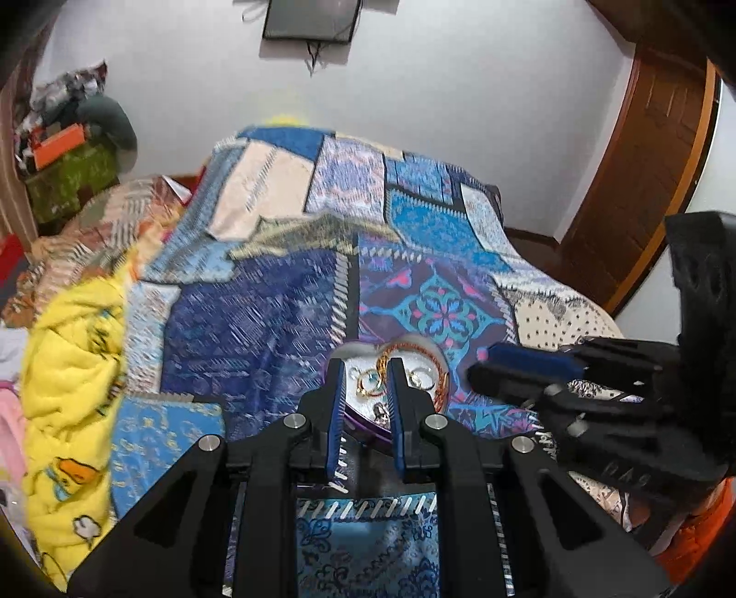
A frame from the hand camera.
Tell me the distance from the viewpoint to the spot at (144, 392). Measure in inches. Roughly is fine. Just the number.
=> 8
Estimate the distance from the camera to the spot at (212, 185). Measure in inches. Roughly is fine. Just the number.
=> 17
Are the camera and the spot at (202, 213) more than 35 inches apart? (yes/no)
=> No
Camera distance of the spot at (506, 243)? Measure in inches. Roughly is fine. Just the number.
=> 26
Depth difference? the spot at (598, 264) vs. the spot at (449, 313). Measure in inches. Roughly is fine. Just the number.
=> 47
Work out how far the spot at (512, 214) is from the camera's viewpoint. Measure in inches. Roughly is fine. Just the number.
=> 69
